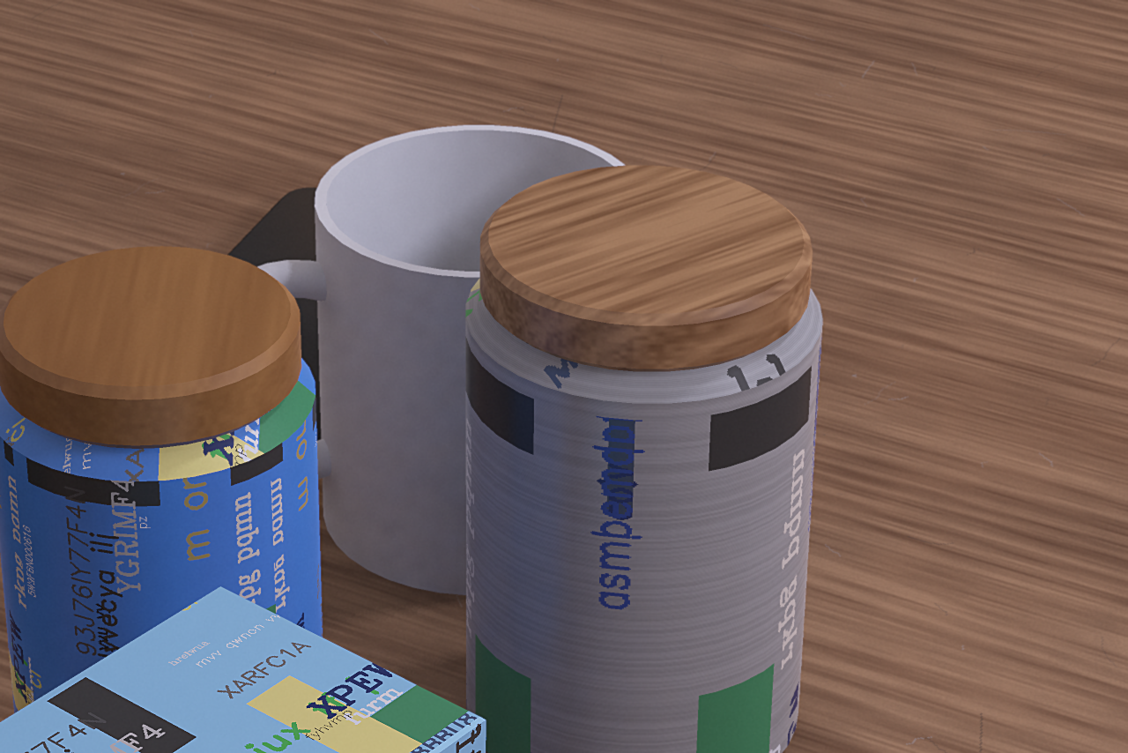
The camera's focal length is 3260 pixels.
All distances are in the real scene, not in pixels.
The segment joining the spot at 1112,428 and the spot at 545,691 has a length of 24.8cm.
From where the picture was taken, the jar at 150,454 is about 67.7cm away.
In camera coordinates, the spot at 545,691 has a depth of 77.6cm.
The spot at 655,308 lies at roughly 72.5cm from the camera.
